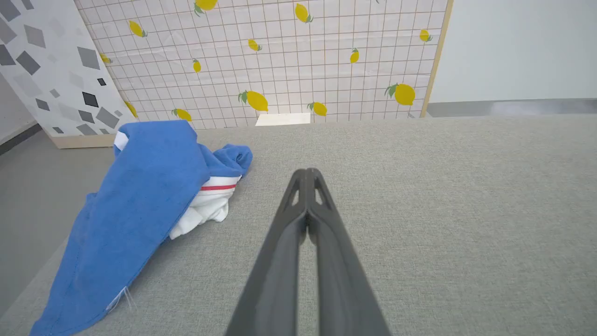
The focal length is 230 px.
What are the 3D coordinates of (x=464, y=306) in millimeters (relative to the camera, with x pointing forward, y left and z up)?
(177, -135, -120)

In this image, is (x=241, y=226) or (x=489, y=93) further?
(x=489, y=93)

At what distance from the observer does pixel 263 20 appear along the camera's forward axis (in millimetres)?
755

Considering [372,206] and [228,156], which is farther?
[228,156]

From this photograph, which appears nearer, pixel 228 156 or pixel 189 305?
pixel 189 305

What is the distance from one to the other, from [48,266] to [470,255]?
460 millimetres

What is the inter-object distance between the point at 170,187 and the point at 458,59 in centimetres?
120.3

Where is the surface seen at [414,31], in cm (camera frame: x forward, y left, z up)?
(75.3, -39.1, 42.6)

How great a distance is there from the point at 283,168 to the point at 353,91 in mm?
666

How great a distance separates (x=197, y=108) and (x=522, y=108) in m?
1.542

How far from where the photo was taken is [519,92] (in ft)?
3.408

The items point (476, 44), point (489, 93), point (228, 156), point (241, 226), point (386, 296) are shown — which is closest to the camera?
point (386, 296)

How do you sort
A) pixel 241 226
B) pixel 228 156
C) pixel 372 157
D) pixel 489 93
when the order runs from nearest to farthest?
pixel 241 226 → pixel 228 156 → pixel 372 157 → pixel 489 93

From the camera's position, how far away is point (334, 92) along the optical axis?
895mm

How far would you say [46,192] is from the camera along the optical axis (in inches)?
36.45

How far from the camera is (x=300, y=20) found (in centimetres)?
75.0

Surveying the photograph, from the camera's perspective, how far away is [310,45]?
797 millimetres

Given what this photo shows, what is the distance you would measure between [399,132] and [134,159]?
1.229 feet

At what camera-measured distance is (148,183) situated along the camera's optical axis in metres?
0.207

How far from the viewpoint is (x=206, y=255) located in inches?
9.18

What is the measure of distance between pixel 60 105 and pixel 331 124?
4.204ft

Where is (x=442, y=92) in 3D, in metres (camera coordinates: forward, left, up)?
(1.061, -0.682, 0.314)

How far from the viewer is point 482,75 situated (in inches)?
39.57
